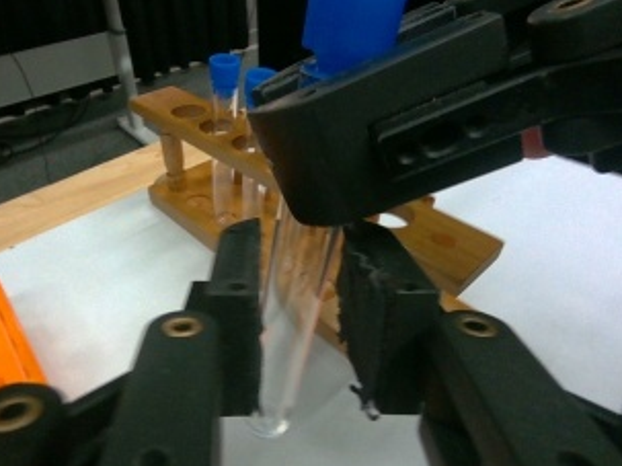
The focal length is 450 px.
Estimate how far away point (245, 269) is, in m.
0.079
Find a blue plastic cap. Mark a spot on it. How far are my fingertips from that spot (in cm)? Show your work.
Where the fingertips would meet: pixel (298, 272), depth ≈ 11.4 cm
Blue plastic cap: pixel (352, 21), depth ≈ 7.4 cm
Ahead = object depth − fingertip depth = 7.4 − 11.4 = -4.0 cm
Right of the fingertips ≈ 0.6 cm
Down from the fingertips ≈ -4.4 cm
Distance = √(ahead² + right² + down²) = √((-4.0)² + 0.6² + (-4.4)²) = 6.0 cm
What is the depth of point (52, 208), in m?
0.386
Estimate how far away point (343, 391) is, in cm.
22.4
